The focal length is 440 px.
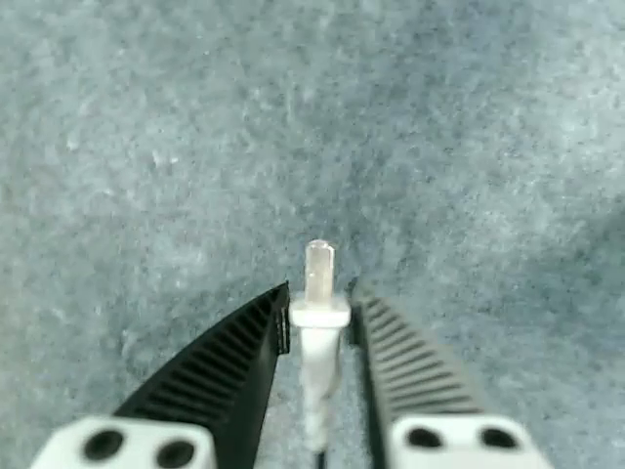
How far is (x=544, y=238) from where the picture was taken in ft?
0.59

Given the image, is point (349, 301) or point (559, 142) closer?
point (349, 301)

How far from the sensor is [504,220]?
0.593 feet

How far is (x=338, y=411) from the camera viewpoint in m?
0.22

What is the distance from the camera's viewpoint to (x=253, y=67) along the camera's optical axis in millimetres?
166

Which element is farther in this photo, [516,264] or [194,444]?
[516,264]

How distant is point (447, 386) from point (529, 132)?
121 mm

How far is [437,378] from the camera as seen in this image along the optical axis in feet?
0.29

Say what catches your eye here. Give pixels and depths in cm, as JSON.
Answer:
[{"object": "white two-prong plug", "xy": [319, 314], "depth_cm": 12.0}]

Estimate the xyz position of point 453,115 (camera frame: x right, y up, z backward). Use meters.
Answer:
(0.054, 0.045, -0.168)

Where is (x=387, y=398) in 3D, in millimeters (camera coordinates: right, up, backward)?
(14, -31, -83)

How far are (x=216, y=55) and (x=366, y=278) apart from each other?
4.30 inches

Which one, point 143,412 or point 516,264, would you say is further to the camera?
point 516,264

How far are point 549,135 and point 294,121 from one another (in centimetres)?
9.7

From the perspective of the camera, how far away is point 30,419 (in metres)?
0.24

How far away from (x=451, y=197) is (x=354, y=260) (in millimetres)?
48

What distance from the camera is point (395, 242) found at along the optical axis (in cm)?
18.7

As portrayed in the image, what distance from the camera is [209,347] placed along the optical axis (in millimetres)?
100
